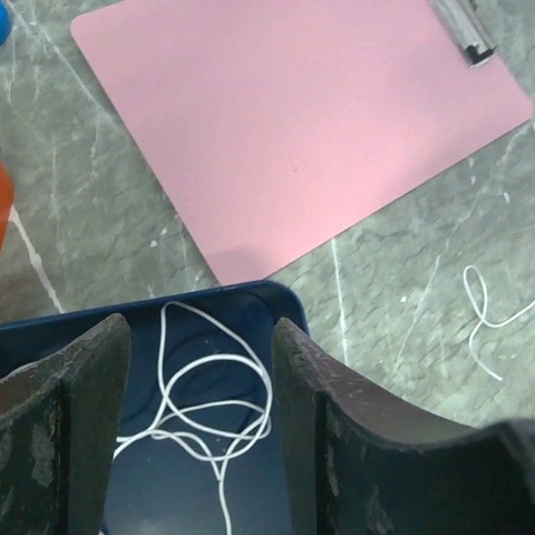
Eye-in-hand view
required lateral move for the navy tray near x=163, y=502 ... Left.
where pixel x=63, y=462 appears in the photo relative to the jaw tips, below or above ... Below.
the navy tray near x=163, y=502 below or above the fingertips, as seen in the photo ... Below.
